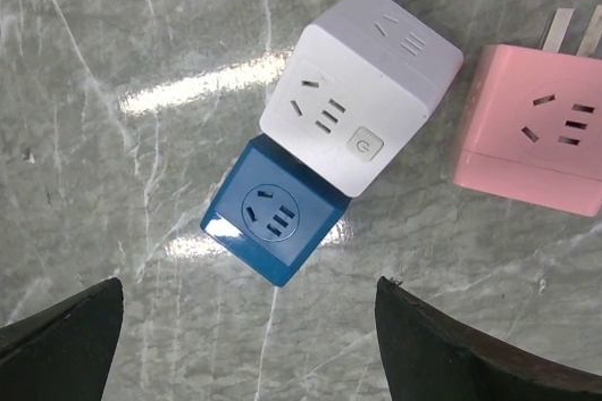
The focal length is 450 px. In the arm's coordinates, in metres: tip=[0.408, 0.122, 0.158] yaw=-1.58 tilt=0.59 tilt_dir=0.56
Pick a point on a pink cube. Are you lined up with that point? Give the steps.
Pink cube: pixel (540, 124)
Where the gripper would land: (310, 212)
Offset right in the image ≈ 0.093 m
Offset up in the image ≈ 0.048 m
Image right, in the arm's axes = (cos(yaw), sin(yaw)) = (cos(-1.58), sin(-1.58)) = (-0.009, -1.000)
Image up, in the arm's axes = (-sin(yaw), cos(yaw)) = (1.000, -0.009)
Move = offset right × image right + offset up × image up = 0.093 × (-0.009, -1.000) + 0.048 × (1.000, -0.009) = (0.047, -0.093) m
New position = tip + move = (0.408, 0.122) + (0.047, -0.093) = (0.455, 0.029) m
Length of the move = √(0.047² + (-0.093)²) = 0.104 m
Lined up (within 0.02 m)? 0.104 ≥ 0.02, so no
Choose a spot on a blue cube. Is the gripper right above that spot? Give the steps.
Blue cube: pixel (275, 218)
Where the gripper would land: (310, 212)
Offset right in the image ≈ -0.018 m
Offset up in the image ≈ -0.005 m
Image right, in the arm's axes = (cos(yaw), sin(yaw)) = (cos(-1.58), sin(-1.58)) = (-0.009, -1.000)
Image up, in the arm's axes = (-sin(yaw), cos(yaw)) = (1.000, -0.009)
Move = offset right × image right + offset up × image up = -0.018 × (-0.009, -1.000) + (-0.005) × (1.000, -0.009) = (-0.005, 0.018) m
New position = tip + move = (0.408, 0.122) + (-0.005, 0.018) = (0.403, 0.140) m
Length of the move = √((-0.005)² + 0.018²) = 0.019 m
Lined up (within 0.02 m)? 0.019 < 0.02, so yes
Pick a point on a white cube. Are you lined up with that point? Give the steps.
White cube: pixel (361, 91)
Where the gripper would land: (310, 212)
Offset right in the image ≈ 0.024 m
Offset up in the image ≈ 0.059 m
Image right, in the arm's axes = (cos(yaw), sin(yaw)) = (cos(-1.58), sin(-1.58)) = (-0.009, -1.000)
Image up, in the arm's axes = (-sin(yaw), cos(yaw)) = (1.000, -0.009)
Move = offset right × image right + offset up × image up = 0.024 × (-0.009, -1.000) + 0.059 × (1.000, -0.009) = (0.059, -0.025) m
New position = tip + move = (0.408, 0.122) + (0.059, -0.025) = (0.467, 0.097) m
Length of the move = √(0.059² + (-0.025)²) = 0.064 m
Lined up (within 0.02 m)? 0.064 ≥ 0.02, so no
